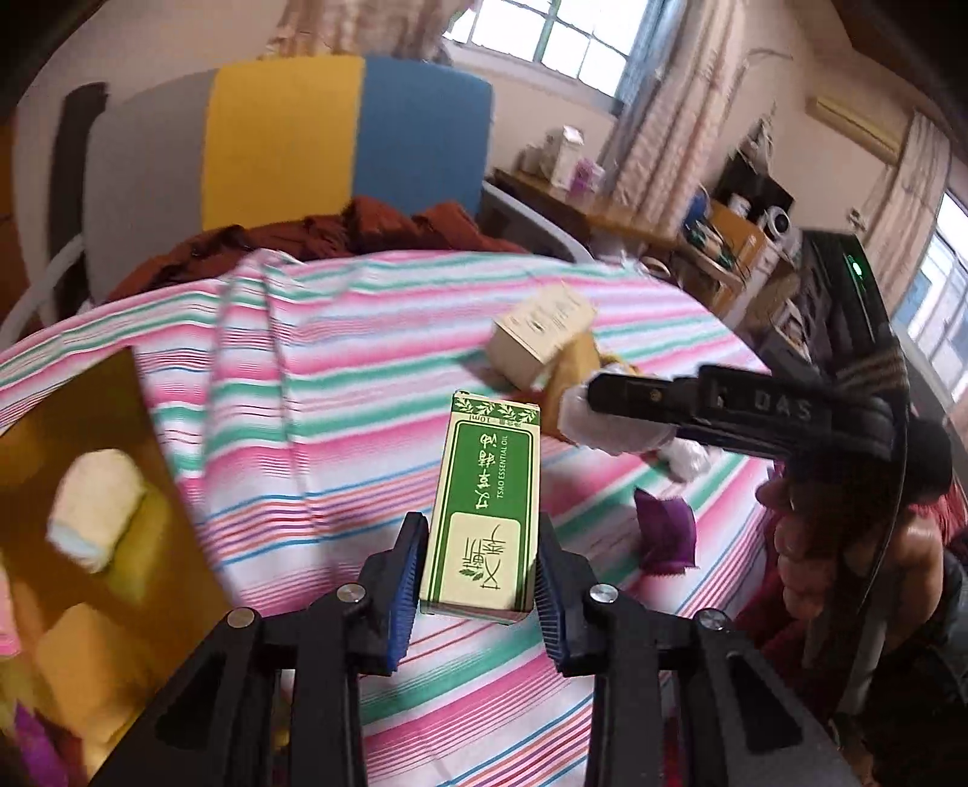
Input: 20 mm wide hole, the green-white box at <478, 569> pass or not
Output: no
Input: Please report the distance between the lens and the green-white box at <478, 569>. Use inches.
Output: 3.8 in
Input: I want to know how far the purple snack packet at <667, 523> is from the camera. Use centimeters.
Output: 22.7 cm
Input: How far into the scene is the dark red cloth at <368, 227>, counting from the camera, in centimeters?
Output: 60.8 cm
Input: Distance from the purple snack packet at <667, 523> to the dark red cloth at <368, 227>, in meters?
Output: 0.666 m
